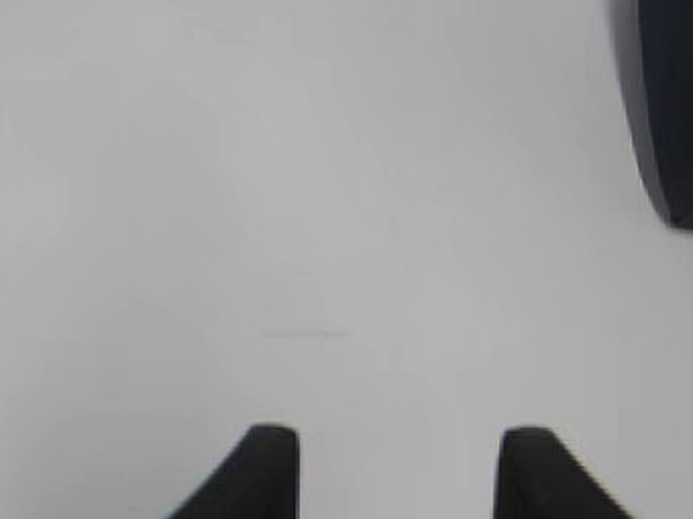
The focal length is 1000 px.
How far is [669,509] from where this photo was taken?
1.257 feet

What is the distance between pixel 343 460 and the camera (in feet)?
1.286

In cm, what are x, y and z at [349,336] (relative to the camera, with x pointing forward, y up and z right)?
(42.9, -3.3, 0.1)

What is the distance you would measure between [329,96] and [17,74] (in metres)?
0.159

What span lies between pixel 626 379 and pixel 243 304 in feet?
0.549

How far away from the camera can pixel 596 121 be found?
0.519 metres

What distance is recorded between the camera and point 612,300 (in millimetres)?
446

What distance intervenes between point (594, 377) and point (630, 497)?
55 millimetres

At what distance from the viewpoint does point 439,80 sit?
53.5 centimetres

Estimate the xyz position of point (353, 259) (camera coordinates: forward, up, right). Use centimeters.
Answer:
(45.6, 0.0, 0.3)

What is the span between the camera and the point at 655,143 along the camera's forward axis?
499 mm

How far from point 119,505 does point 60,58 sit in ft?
0.851

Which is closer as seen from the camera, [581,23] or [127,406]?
[127,406]

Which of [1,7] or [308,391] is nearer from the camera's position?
[308,391]

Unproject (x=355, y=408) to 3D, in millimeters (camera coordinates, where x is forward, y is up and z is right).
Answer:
(407, -61, 4)

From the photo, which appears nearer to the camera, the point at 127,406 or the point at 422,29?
the point at 127,406

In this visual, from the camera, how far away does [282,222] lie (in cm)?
46.8

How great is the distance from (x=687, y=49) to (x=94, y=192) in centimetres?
28.9

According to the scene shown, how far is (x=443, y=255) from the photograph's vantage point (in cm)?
45.9

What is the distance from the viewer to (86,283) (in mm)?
441

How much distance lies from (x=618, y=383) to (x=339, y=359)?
0.118 metres
